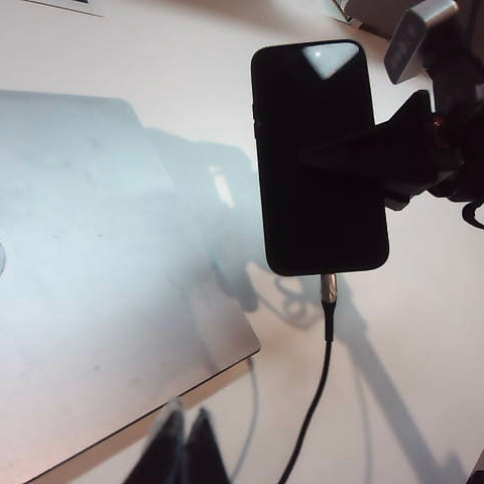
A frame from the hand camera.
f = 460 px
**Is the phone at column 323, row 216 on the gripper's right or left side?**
Right, judging by the image.

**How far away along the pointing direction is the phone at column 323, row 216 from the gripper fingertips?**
20.9 cm or so.

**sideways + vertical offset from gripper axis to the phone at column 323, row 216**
Move the gripper 6.7 cm right and 5.1 cm down.

